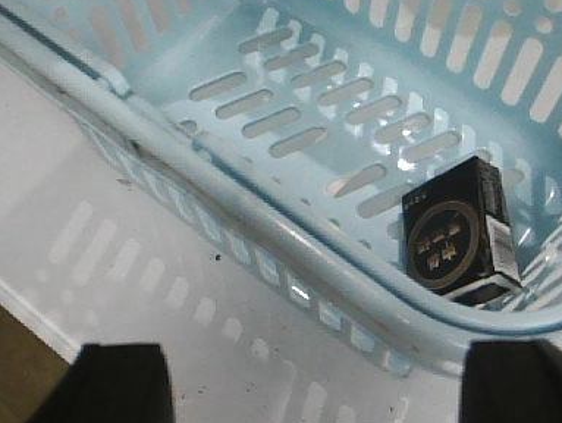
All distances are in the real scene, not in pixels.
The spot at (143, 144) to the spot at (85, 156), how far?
Close to 228 millimeters.
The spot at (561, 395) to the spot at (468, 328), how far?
Close to 108 millimeters.
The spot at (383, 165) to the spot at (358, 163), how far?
Close to 15 millimeters.
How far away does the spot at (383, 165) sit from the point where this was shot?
It's 433 millimeters away.
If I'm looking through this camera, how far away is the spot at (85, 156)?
I'd say 447 millimeters.
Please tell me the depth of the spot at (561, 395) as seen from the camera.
96 millimeters or so.
